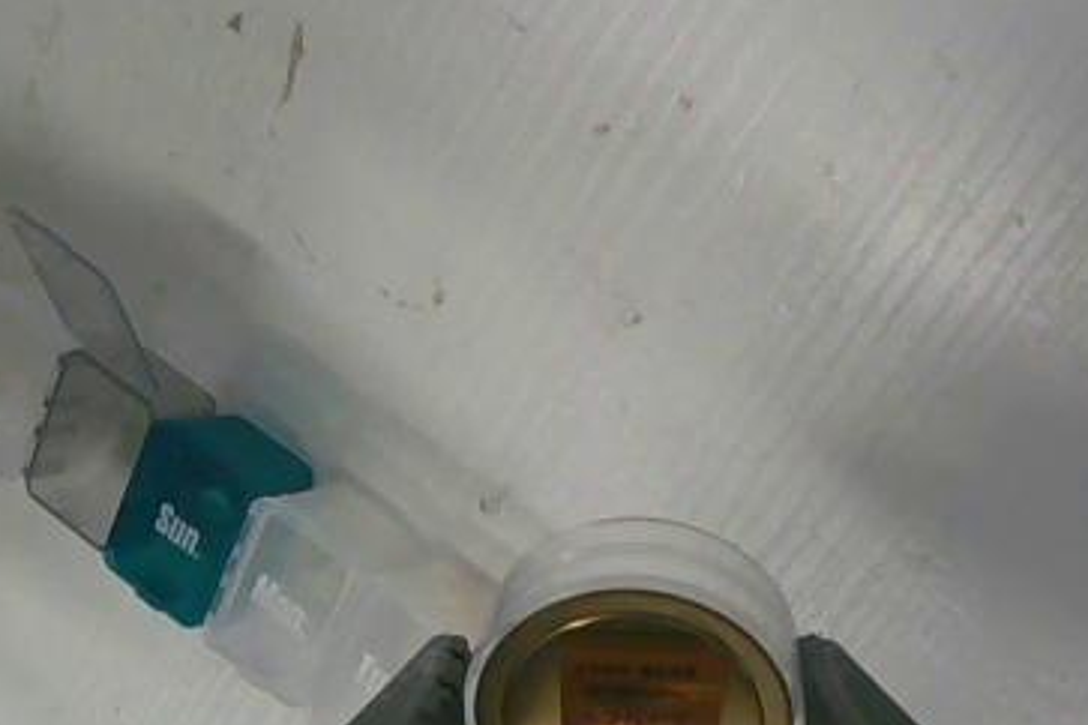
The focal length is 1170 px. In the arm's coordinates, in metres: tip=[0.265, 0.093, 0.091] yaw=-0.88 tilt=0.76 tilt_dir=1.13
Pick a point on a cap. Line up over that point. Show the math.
Cap: pixel (633, 687)
Spot straight below the gripper: (640, 661)
Error right in the picture ≈ 0.005 m
Error up in the picture ≈ 0.002 m
Picture right, in the arm's axes = (cos(yaw), sin(yaw)) = (cos(-0.88), sin(-0.88)) = (0.637, -0.771)
Picture up, in the arm's axes = (-sin(yaw), cos(yaw)) = (0.771, 0.637)
Move = error right × picture right + error up × picture up = 0.005 × (0.637, -0.771) + 0.002 × (0.771, 0.637) = (0.005, -0.003) m
Target = tip + move = (0.265, 0.093) + (0.005, -0.003) = (0.270, 0.090) m
Distance to move = √(0.005² + (-0.003)²) = 0.006 m
Lined up before moving (within 0.02 m)? 0.006 < 0.02, so yes
